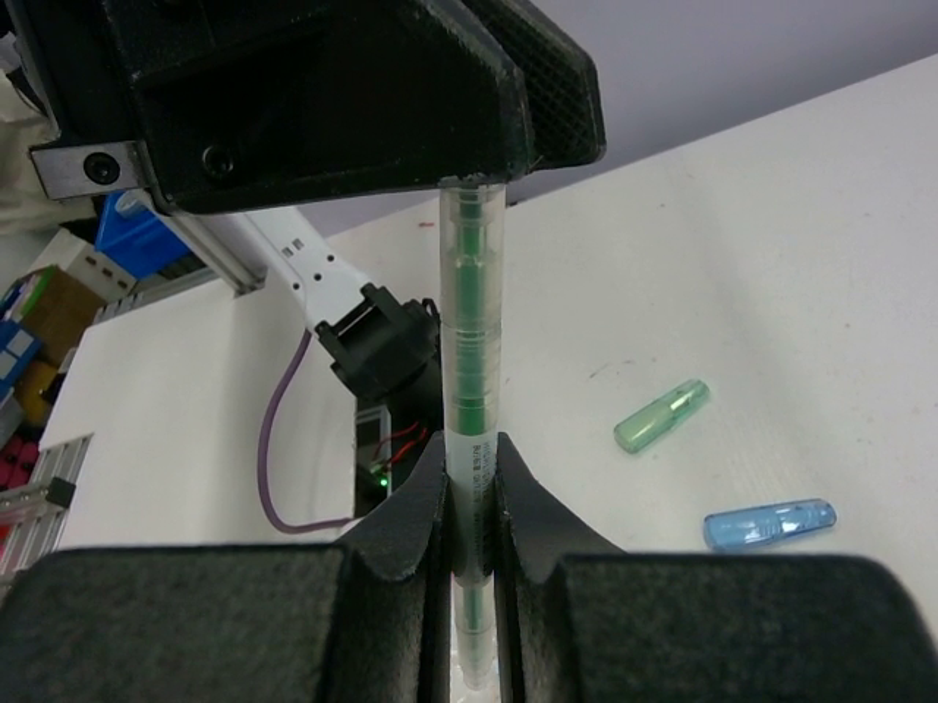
Looking at the picture, what's the actual width of the blue marker in m?
Around 0.024 m, I'd say.
Guess the length of the blue marker. Give it in m.
My estimate is 0.086 m.
what is distance of the blue marker to the camera
Give it in m.
That's 0.397 m.
